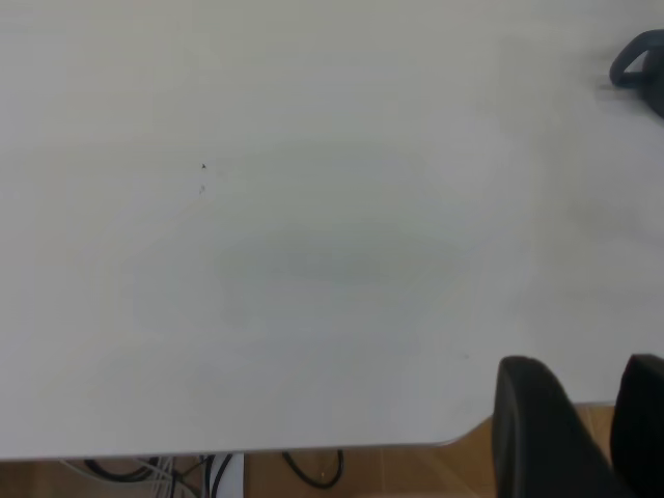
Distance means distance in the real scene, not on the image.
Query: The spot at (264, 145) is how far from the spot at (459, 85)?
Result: Approx. 18.4cm
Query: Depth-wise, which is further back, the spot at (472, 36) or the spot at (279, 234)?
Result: The spot at (472, 36)
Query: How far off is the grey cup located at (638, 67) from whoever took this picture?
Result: Approx. 57.5cm
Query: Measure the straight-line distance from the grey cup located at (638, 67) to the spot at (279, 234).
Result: Approx. 35.6cm
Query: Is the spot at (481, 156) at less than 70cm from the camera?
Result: Yes
